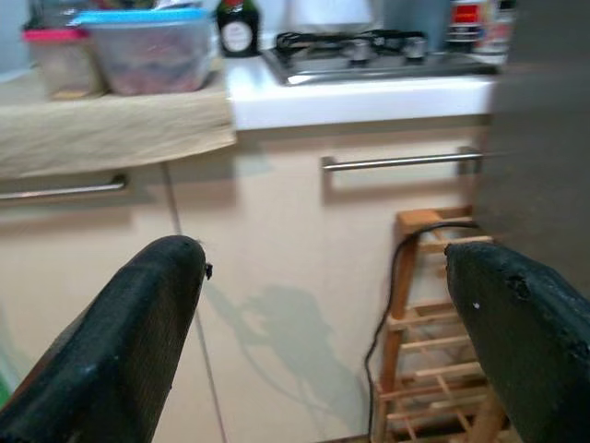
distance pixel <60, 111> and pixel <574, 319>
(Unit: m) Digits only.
0.426
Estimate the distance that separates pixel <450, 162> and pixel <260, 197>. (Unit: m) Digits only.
0.235
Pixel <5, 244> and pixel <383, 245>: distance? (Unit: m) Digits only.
0.463
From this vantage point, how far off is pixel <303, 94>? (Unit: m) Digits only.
0.397
